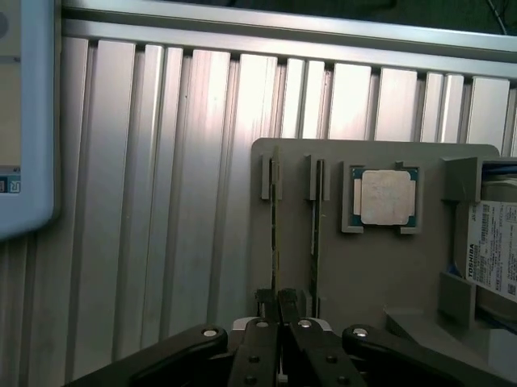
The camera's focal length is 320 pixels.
Query: Is the breadth of the square silver processor smaller than 2 centimetres? Write 1 for yes and 0 for no.
Result: 0
Query: Along the viewing direction, how far away is the square silver processor in cm? Reply in plain English.
Result: The camera sees the square silver processor at a depth of 24.9 centimetres.
